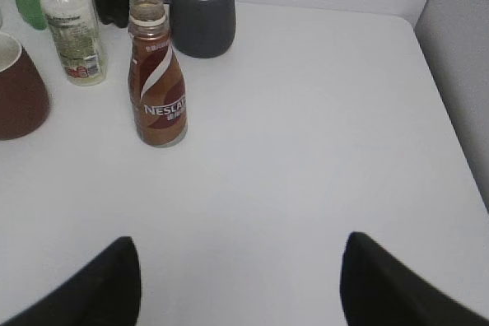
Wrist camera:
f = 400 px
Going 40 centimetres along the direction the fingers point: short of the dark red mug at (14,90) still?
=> No.
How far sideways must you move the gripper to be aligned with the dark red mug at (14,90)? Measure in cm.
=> 21.6 to the left
